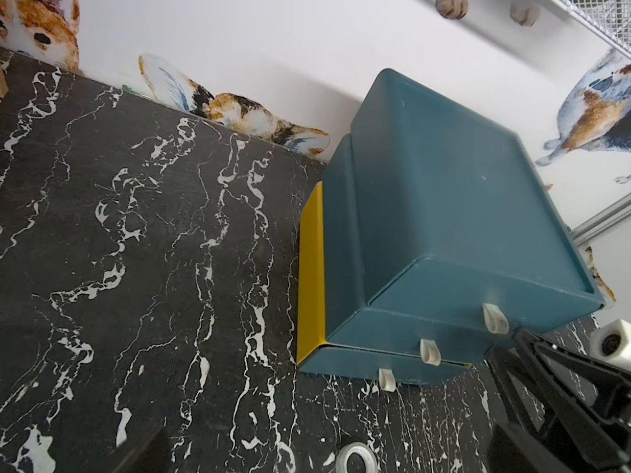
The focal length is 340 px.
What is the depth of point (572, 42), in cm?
47.6
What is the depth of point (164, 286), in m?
0.357
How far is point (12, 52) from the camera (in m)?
0.420
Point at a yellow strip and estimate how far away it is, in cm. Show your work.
Position in the image: (310, 242)
Edges: (311, 352), (316, 185)
Apparent span = sqrt((316 - 311)^2 + (352 - 185)^2) = 167 px
Real span: about 19.3 cm
Depth = focal length * real span / apparent span = 340 * 19.3 / 167 = 39.3 cm
